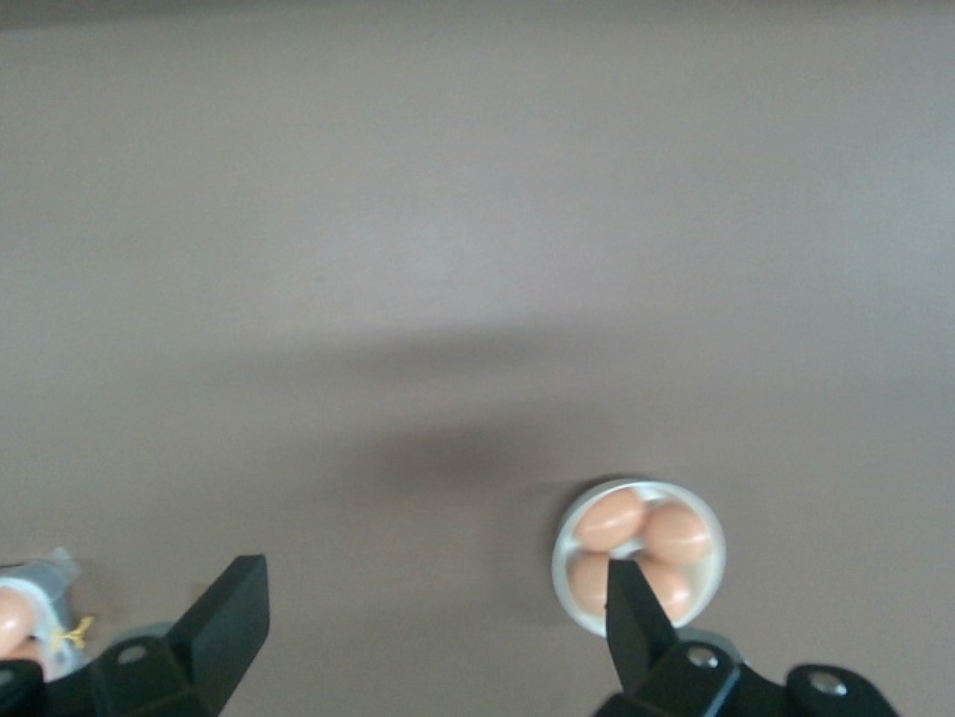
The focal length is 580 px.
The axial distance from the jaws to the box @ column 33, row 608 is 23.2 cm.
